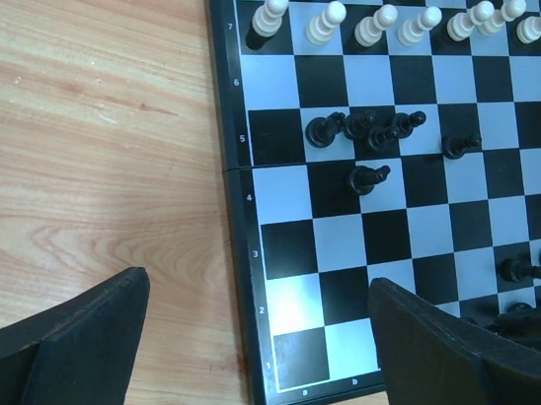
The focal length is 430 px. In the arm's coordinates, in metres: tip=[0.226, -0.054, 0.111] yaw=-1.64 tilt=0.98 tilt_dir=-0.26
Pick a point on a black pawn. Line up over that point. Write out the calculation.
Black pawn: pixel (458, 146)
Going straight down, the gripper lands at: (210, 274)
Gap right in the picture ≈ 0.154 m
Gap up in the picture ≈ 0.084 m
Picture right, in the arm's axes = (cos(yaw), sin(yaw)) = (cos(-1.64), sin(-1.64)) = (-0.069, -0.998)
Picture up, in the arm's axes = (-sin(yaw), cos(yaw)) = (0.998, -0.069)
Move = gap right × picture right + gap up × picture up = 0.154 × (-0.069, -0.998) + 0.084 × (0.998, -0.069) = (0.073, -0.159) m
Target = tip + move = (0.226, -0.054) + (0.073, -0.159) = (0.299, -0.213) m
Distance to move = √(0.073² + (-0.159)²) = 0.175 m
Lined up to begin with (within 0.02 m)? 0.175 ≥ 0.02, so no
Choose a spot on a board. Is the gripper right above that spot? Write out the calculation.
Board: pixel (504, 203)
Going straight down, the gripper lands at: (210, 274)
Gap right in the picture ≈ 0.195 m
Gap up in the picture ≈ 0.051 m
Picture right, in the arm's axes = (cos(yaw), sin(yaw)) = (cos(-1.64), sin(-1.64)) = (-0.069, -0.998)
Picture up, in the arm's axes = (-sin(yaw), cos(yaw)) = (0.998, -0.069)
Move = gap right × picture right + gap up × picture up = 0.195 × (-0.069, -0.998) + 0.051 × (0.998, -0.069) = (0.037, -0.198) m
Target = tip + move = (0.226, -0.054) + (0.037, -0.198) = (0.263, -0.252) m
Distance to move = √(0.037² + (-0.198)²) = 0.201 m
Lined up (within 0.02 m)? 0.201 ≥ 0.02, so no
